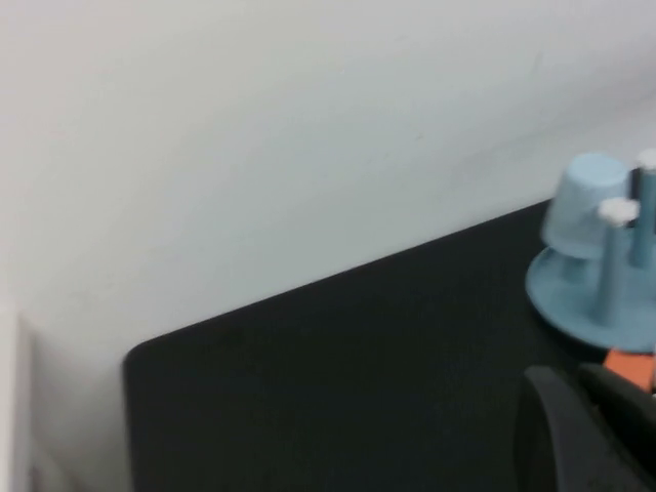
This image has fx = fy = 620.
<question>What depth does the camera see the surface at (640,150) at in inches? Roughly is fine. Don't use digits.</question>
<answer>Thirty-two inches.</answer>
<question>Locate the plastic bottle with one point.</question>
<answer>Plastic bottle not visible.</answer>
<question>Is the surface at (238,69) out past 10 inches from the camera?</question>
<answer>Yes.</answer>
